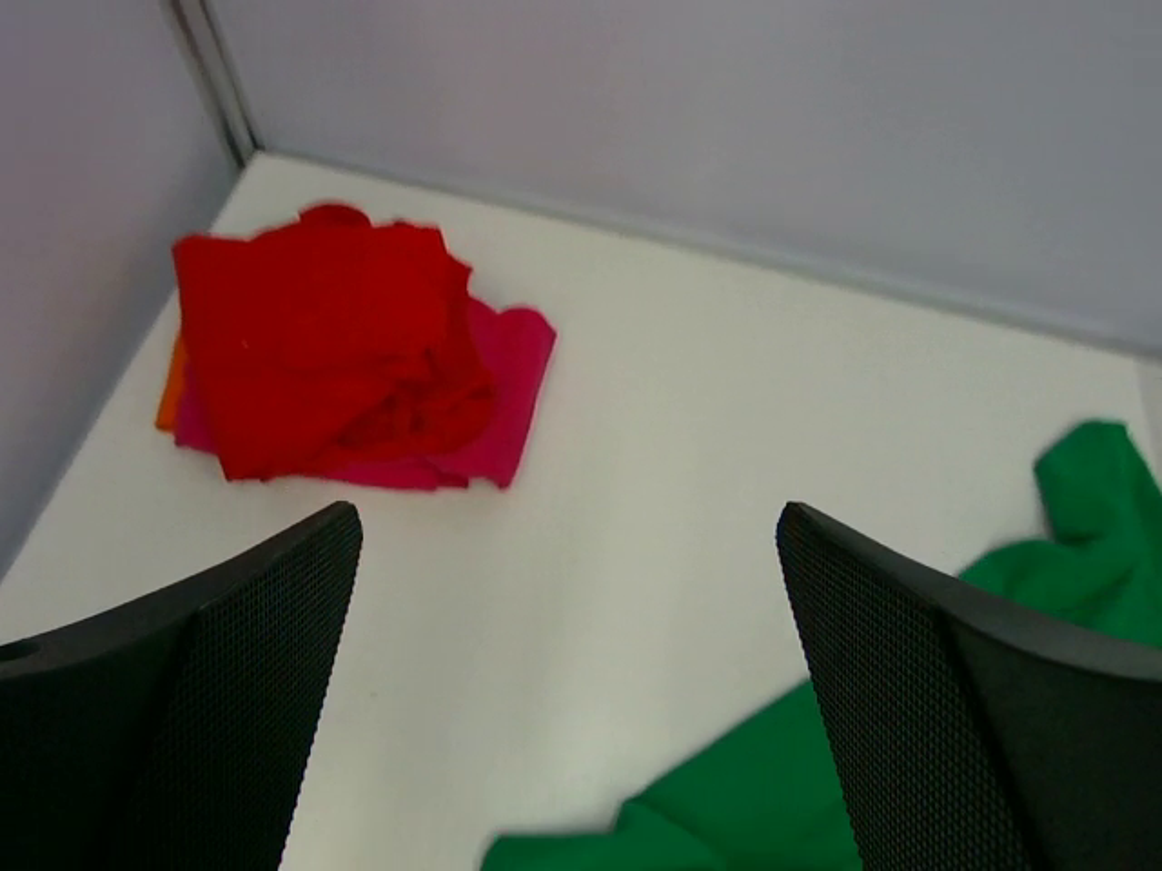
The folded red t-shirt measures 7.8 inches across.
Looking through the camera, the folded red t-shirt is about 19.4 inches away.
